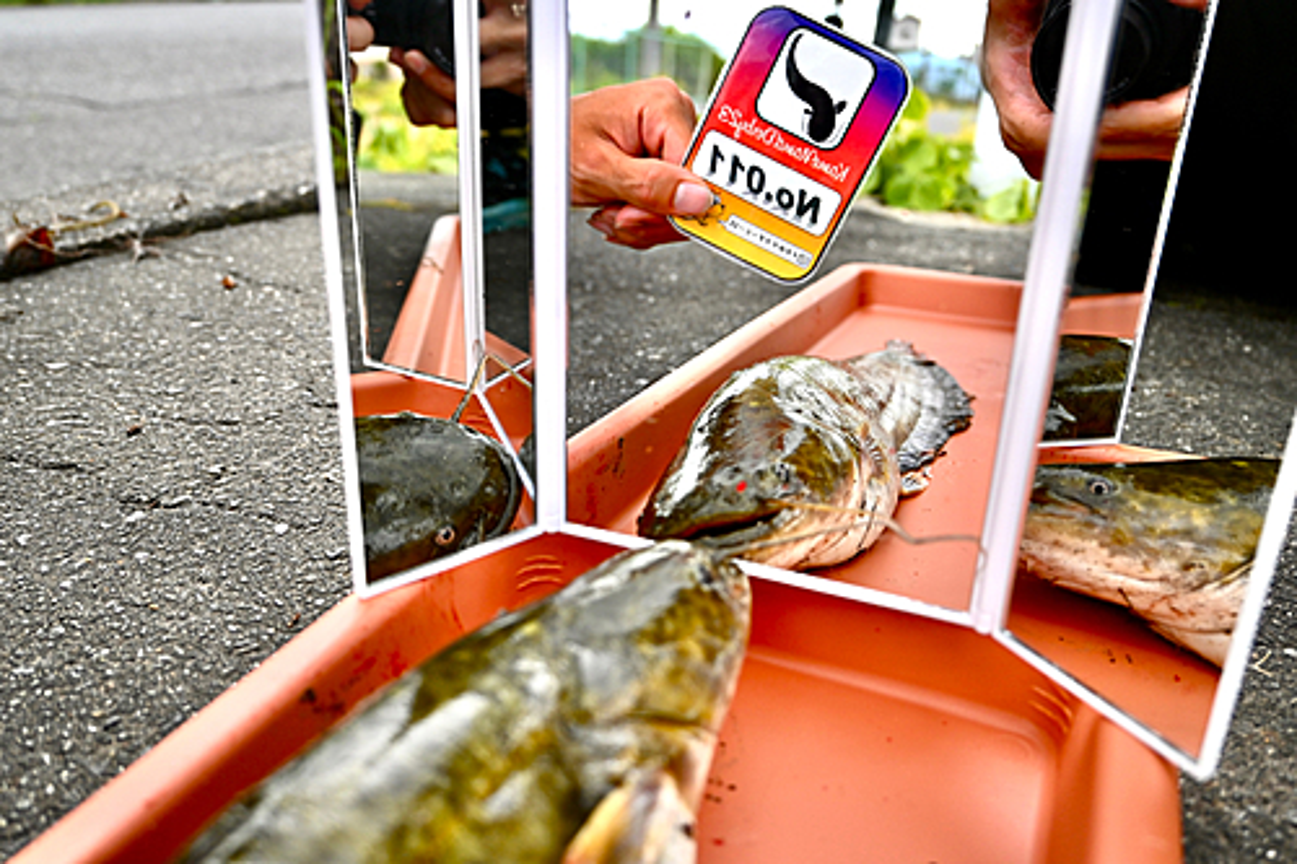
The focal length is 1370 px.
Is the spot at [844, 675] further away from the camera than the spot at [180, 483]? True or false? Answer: False.
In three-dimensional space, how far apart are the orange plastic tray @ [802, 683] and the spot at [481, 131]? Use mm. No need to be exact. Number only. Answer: 200
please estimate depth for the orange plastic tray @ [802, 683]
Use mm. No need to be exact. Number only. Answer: 414
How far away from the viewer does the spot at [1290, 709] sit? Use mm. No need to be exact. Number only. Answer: 421
